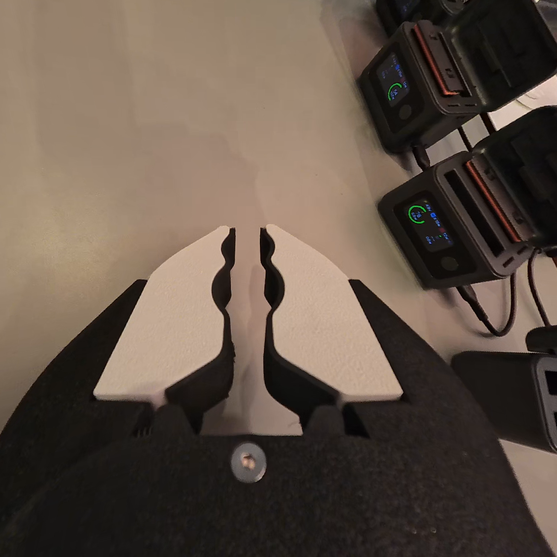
The distance between the lens and pixel (28,30) is 15 cm.
Along the camera's viewing axis, pixel (116,375) is 7 cm out.
Of pixel (334,45) and pixel (70,462), the more distant from the viewpoint is pixel (334,45).
From where the picture was taken, pixel (345,257) is about 20 cm away.
The image puts pixel (306,272) at a depth of 10 cm.
